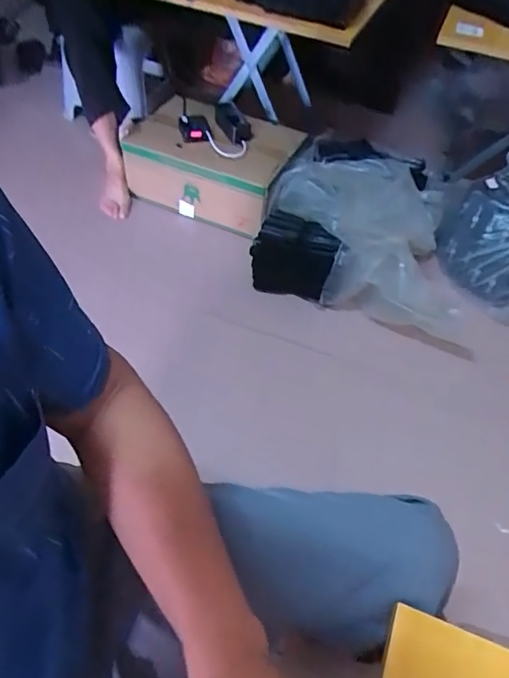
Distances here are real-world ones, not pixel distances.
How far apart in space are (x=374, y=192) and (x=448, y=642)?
99.0 centimetres

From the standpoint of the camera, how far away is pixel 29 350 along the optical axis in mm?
333

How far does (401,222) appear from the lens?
3.862ft

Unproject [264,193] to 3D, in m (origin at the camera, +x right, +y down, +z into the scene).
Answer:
(0.023, -0.349, 1.276)

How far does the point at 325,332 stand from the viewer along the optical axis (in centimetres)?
128.1

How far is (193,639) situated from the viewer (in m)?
0.330

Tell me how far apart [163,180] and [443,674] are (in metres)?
1.265

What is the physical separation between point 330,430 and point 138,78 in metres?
1.120

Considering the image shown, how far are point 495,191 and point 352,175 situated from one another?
0.344 meters

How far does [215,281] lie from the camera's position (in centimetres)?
151.2

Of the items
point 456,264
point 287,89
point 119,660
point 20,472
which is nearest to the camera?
point 20,472

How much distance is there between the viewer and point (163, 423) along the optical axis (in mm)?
422

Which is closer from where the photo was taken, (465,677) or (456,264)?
(465,677)

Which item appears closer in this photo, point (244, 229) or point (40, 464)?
point (40, 464)

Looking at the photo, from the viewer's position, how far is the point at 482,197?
126.9 centimetres

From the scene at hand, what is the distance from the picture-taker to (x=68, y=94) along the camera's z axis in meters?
1.654

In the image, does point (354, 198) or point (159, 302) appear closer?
point (354, 198)

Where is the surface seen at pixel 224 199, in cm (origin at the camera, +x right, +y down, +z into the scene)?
(-7.6, -35.9, 136.6)

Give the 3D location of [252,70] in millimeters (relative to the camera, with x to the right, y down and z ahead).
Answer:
(-5, -709, 1400)

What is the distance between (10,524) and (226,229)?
119.1 centimetres

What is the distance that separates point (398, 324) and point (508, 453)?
1.205 feet

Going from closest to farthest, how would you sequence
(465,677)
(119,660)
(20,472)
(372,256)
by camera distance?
(20,472) → (465,677) → (119,660) → (372,256)

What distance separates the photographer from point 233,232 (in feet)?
4.686
